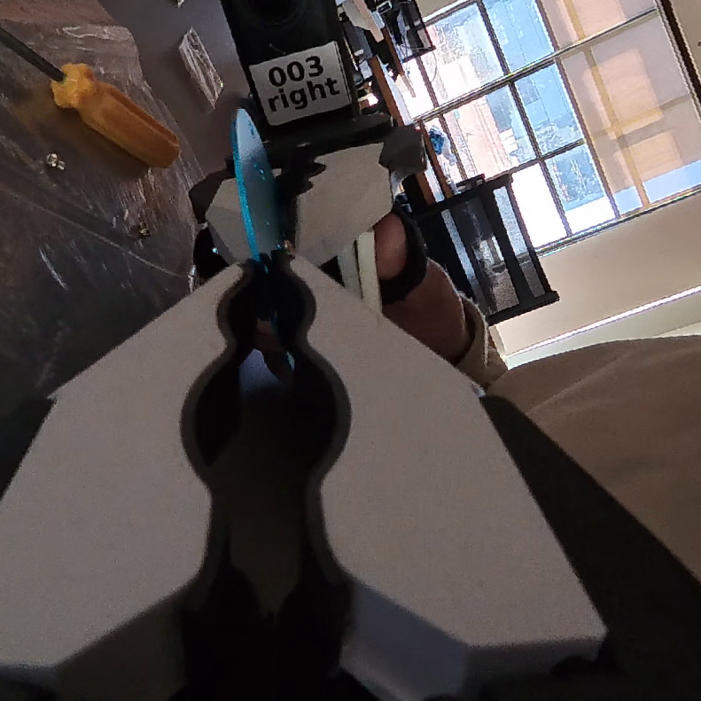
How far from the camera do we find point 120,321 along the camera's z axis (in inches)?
9.31

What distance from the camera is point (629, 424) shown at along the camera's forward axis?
1.067 ft

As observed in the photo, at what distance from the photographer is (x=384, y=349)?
0.106 metres

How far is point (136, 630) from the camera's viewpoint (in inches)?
2.58

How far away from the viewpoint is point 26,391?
0.589 feet

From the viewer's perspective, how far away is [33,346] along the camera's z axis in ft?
0.616
